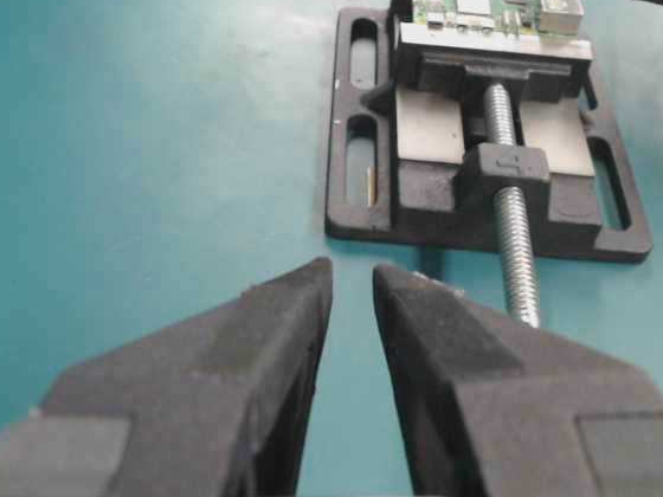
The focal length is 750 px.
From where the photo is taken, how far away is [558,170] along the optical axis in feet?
1.260

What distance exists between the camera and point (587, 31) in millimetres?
519

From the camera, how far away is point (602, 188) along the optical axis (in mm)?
425

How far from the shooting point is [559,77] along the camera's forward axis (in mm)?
404

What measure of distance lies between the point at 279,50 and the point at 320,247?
15.7cm

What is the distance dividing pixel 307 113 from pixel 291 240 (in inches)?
3.77

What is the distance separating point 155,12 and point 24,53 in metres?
0.086

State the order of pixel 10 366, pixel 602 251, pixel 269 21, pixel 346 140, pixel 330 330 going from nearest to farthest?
pixel 10 366
pixel 330 330
pixel 602 251
pixel 346 140
pixel 269 21

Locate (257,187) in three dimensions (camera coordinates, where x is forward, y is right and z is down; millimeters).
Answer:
(397, -39, -32)

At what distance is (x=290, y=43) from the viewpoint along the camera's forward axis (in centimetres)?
47.6

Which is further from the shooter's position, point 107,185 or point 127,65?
point 127,65

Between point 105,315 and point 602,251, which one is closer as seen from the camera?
point 105,315

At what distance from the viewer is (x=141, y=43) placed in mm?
459

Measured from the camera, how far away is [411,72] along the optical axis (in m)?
0.407

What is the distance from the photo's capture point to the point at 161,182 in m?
0.391

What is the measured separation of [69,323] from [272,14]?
10.10 inches

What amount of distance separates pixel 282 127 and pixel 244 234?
8.2 cm

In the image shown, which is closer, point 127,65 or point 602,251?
point 602,251

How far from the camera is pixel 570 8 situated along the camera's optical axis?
40.1cm

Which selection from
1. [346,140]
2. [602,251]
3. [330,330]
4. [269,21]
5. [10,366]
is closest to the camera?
[10,366]

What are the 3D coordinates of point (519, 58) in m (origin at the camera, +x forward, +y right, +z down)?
(0.402, 0.100, -0.102)

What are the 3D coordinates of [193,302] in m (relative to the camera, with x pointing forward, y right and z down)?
(0.348, -0.064, 0.025)

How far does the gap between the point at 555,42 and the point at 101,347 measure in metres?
0.282
